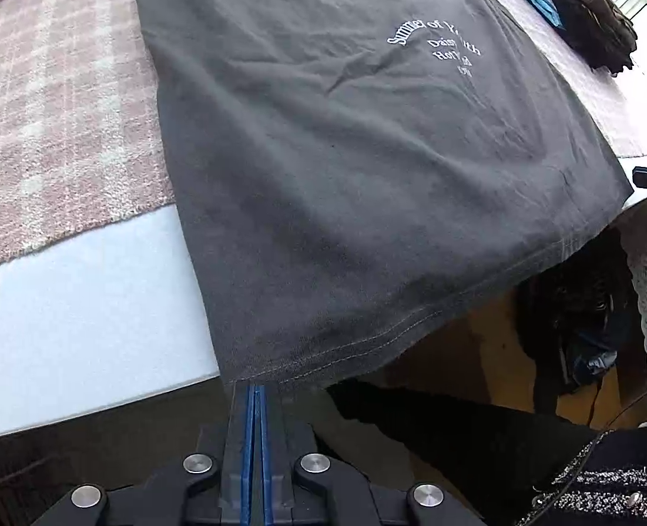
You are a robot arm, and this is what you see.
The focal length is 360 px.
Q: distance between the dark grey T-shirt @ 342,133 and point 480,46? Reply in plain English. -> The direct distance between the dark grey T-shirt @ 342,133 and point 480,46 works out to 21.3 centimetres.
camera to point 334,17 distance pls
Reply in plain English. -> In this image, the depth of point 334,17 is roughly 21.9 centimetres.
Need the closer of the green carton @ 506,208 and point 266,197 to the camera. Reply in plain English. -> I can't see the green carton here.
